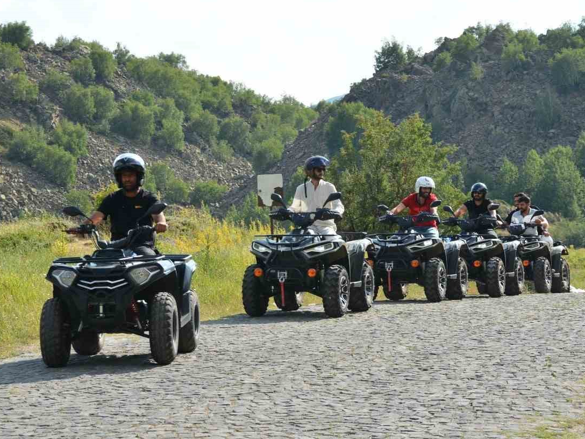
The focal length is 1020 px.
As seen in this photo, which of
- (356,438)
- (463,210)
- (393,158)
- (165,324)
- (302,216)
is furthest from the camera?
(393,158)

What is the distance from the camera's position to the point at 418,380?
8.83 metres

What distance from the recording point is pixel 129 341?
12924 mm

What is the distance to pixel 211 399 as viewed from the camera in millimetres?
8097

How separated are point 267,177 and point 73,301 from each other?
14658mm

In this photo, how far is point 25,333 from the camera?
536 inches

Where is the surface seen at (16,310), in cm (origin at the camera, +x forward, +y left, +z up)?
(1447, 393, -129)

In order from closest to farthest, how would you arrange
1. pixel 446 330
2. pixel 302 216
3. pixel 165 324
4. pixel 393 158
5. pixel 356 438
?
pixel 356 438
pixel 165 324
pixel 446 330
pixel 302 216
pixel 393 158

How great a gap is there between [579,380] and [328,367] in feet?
7.85

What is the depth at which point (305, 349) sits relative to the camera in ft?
36.3

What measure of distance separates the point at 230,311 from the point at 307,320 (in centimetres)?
302

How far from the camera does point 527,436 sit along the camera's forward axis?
21.4 feet

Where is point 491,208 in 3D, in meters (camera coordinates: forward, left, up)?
(19.68, -3.83, 0.21)

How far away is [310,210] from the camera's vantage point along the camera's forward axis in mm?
15315

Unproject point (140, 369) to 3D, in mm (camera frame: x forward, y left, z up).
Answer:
(9935, 1487, -1467)

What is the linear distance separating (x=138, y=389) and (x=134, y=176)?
289 centimetres

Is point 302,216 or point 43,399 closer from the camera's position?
point 43,399

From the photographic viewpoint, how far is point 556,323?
42.1 ft

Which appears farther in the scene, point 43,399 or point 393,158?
point 393,158

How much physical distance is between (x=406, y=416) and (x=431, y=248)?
1040 cm

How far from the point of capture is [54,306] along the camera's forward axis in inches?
394

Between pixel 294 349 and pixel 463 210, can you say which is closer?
pixel 294 349

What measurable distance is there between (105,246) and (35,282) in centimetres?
655
